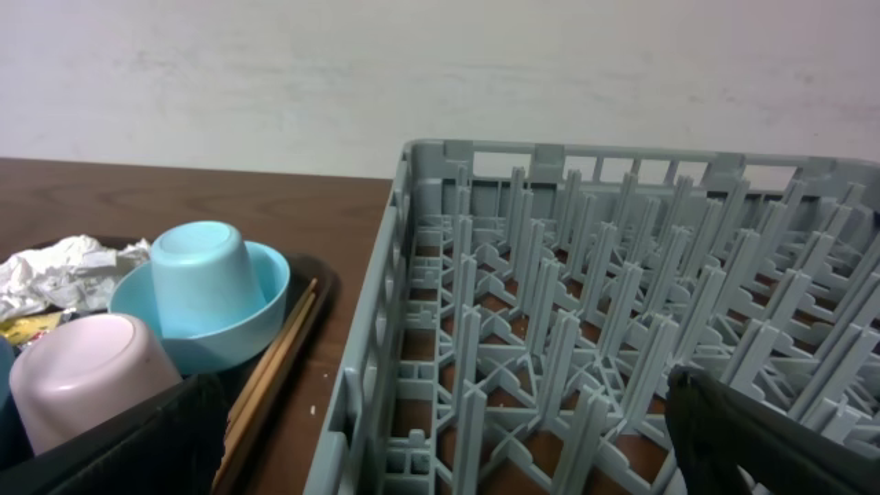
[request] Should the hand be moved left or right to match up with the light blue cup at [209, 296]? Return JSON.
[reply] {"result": "left"}
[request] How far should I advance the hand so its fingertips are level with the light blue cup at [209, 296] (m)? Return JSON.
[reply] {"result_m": 0.169}
